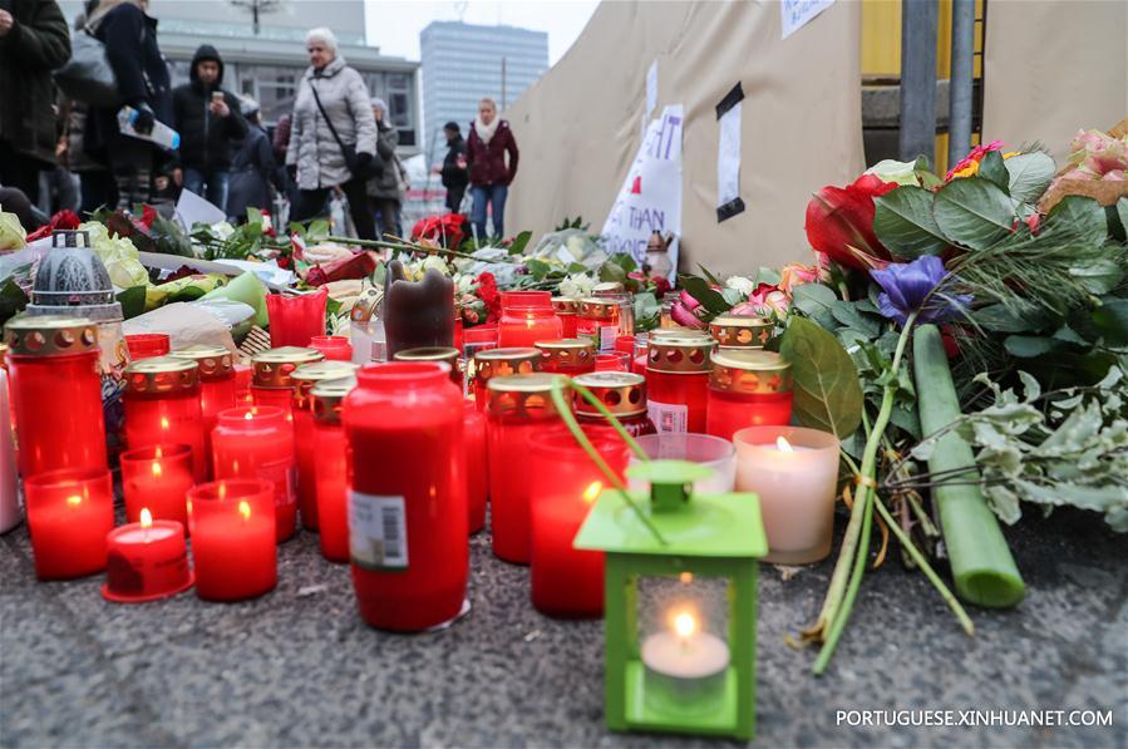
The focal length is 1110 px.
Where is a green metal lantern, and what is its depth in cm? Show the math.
Pixel: (679, 604)
Edges: (666, 461), (689, 732)
Apparent size = √((689 - 666)² + (732 - 461)²) = 272 px
Physical size ≈ 12.8 cm
Depth = focal length × physical size / apparent size = 1110 × 12.8 / 272 = 52.2 cm
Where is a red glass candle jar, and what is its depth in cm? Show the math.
Pixel: (408, 494)
Edges: (403, 361), (410, 630)
Apparent size = √((410 - 403)² + (630 - 361)²) = 269 px
Physical size ≈ 13.5 cm
Depth = focal length × physical size / apparent size = 1110 × 13.5 / 269 = 55.7 cm
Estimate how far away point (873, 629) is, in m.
0.574
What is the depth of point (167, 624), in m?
0.580
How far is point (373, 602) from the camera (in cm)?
56.9
